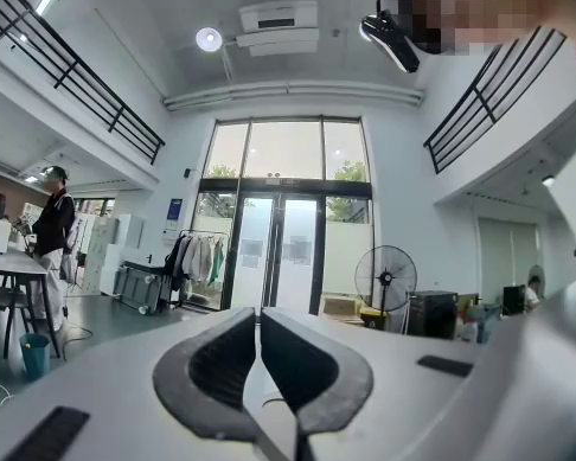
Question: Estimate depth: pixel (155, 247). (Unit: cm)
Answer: 301.3 centimeters

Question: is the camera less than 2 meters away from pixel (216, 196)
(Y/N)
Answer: N

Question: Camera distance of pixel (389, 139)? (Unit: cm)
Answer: 332.1 centimeters

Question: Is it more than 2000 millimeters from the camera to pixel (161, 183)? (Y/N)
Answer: Y

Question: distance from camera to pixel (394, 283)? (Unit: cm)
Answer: 210.5 centimeters

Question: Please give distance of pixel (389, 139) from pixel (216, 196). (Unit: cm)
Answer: 385.2 centimeters

